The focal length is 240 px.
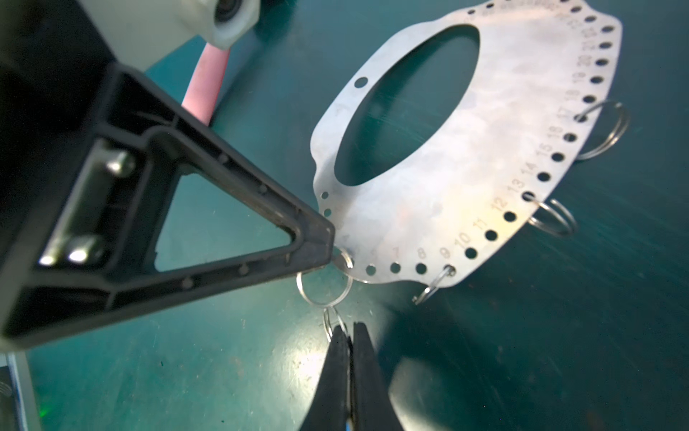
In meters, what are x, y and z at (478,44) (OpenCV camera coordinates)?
(0.075, -0.081, 0.137)

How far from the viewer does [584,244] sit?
0.097 meters

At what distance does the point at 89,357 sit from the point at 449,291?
0.332 meters

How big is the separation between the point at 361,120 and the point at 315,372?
0.468 ft

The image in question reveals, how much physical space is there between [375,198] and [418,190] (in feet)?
0.080

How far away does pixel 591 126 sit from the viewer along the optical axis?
3.98 inches

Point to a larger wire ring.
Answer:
(324,287)

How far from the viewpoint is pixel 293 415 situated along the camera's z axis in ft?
0.431

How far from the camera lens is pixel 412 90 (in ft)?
0.487

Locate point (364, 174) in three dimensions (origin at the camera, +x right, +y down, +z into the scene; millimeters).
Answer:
(11, -13, 148)

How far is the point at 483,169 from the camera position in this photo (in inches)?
4.48

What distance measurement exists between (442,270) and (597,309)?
0.055 metres

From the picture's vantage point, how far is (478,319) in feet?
0.349

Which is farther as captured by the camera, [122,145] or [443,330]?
[443,330]

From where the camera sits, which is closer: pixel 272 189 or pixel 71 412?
pixel 272 189

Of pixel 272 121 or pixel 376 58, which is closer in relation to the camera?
pixel 376 58

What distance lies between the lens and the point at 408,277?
0.389 ft

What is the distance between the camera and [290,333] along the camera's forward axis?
0.473ft
